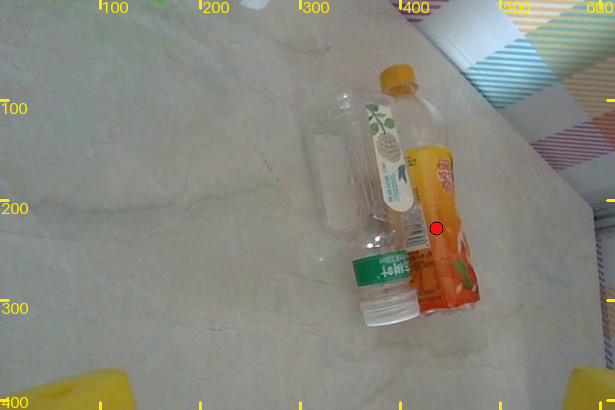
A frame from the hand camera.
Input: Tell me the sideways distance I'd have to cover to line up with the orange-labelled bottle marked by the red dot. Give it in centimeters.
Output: right: 6.8 centimetres
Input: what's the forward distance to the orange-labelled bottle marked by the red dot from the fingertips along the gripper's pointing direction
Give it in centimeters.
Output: approximately 21.9 centimetres
